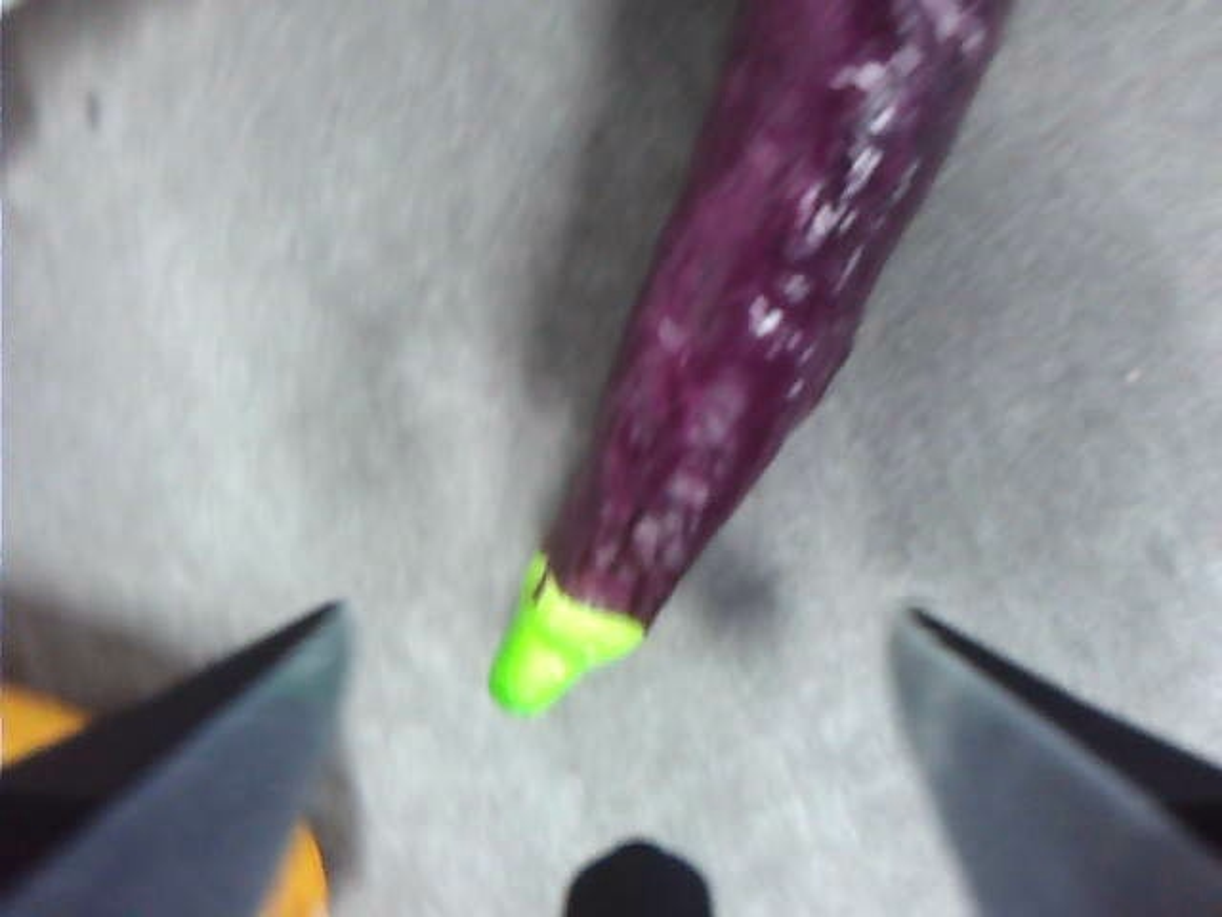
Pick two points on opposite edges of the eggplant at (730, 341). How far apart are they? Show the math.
Real size: about 3.3 cm
Endpoints: (639, 299), (826, 387)
Size in pixels = sqrt((826 - 639)^2 + (387 - 299)^2) = 207 px
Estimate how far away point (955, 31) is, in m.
0.116
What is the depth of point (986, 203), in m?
0.151
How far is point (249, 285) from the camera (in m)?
0.174
